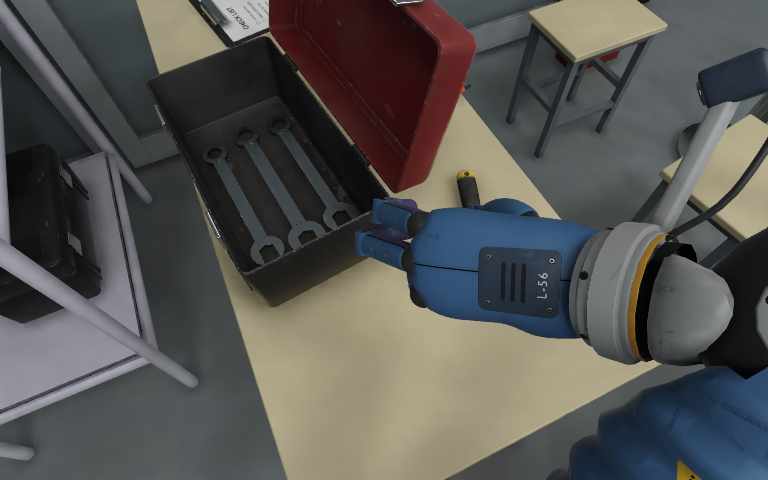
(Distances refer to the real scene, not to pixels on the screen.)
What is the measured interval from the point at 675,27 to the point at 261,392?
2.356 m

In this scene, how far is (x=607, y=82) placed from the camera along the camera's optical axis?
1.904m

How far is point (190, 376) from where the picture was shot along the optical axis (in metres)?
1.271

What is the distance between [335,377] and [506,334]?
9.18 inches

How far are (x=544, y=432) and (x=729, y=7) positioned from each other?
214.4 cm

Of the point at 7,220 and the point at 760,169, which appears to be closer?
the point at 7,220

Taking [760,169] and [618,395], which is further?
[618,395]

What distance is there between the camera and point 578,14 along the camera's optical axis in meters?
1.412

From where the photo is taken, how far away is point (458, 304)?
25.3 cm

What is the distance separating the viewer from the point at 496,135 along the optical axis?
1.771 metres

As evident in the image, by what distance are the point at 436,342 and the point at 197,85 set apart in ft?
1.846

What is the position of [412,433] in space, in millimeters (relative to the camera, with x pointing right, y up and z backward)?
(34, -234, -567)

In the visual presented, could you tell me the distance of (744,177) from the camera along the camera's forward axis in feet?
0.640

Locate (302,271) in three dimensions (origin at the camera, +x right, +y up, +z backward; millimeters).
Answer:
(-106, -41, -611)

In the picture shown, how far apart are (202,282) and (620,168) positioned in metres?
1.485

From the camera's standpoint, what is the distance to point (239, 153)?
799mm

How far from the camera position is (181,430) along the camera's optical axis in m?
1.257

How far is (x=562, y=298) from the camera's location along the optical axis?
227mm

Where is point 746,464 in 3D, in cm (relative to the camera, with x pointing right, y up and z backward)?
(11.4, -7.1, -14.8)

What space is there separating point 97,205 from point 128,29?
0.515 metres

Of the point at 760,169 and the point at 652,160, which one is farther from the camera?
the point at 652,160

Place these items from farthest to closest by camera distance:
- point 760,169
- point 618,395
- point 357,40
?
point 618,395 > point 760,169 > point 357,40

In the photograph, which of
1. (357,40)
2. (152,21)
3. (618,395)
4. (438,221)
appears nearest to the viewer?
(438,221)
